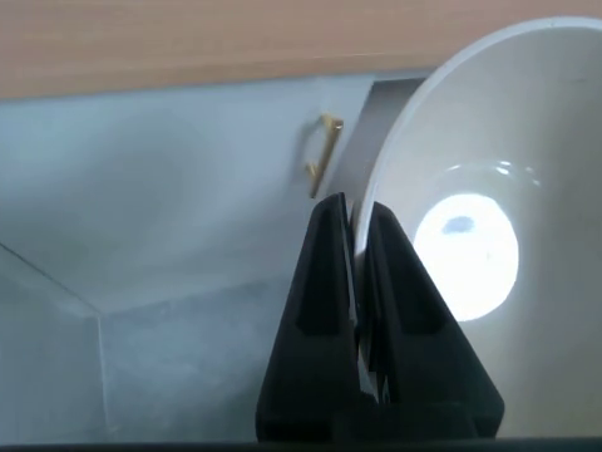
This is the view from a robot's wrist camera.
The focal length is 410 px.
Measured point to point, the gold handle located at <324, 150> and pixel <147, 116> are 155 mm apart.
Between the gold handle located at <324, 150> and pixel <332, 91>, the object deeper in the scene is the gold handle located at <324, 150>.
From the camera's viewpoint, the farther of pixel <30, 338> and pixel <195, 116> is pixel <30, 338>.
